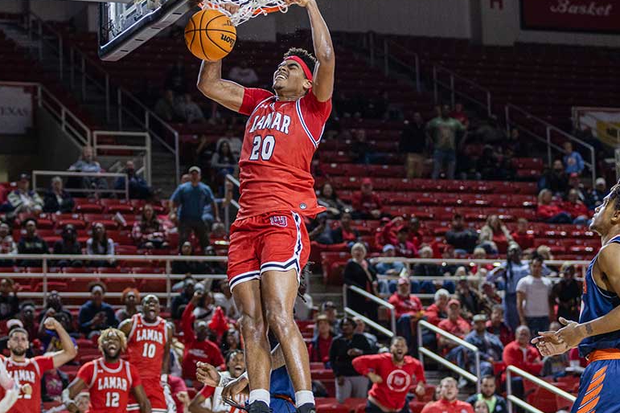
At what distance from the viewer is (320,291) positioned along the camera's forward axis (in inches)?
723

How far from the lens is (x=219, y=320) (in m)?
14.8

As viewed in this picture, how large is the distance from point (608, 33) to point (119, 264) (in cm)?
1878

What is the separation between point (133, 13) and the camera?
747 cm

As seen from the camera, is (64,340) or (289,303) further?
(64,340)

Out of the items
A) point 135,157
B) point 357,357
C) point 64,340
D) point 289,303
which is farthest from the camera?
point 135,157

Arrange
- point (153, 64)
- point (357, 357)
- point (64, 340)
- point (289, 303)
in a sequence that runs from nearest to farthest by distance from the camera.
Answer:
point (289, 303)
point (64, 340)
point (357, 357)
point (153, 64)

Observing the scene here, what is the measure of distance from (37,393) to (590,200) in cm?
1356

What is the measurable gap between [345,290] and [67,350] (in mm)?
5401

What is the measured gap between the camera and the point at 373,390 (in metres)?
13.9

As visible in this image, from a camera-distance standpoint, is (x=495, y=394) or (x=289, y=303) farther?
(x=495, y=394)

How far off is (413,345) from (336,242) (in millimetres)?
2987

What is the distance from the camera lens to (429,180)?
23130mm

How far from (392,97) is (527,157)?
331 cm

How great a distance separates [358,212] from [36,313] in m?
6.80

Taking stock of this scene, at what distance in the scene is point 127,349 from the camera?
13.0 m

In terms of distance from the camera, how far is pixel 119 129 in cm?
2430

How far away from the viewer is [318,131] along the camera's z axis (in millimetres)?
6744

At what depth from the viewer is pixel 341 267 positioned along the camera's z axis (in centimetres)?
1813

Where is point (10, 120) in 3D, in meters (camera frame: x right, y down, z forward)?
(-5.67, -1.64, 23.88)

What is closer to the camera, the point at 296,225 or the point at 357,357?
the point at 296,225

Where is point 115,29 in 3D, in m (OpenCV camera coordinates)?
(-1.19, -1.09, 7.75)

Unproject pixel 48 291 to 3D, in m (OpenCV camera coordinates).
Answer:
(-3.45, 1.12, 16.63)
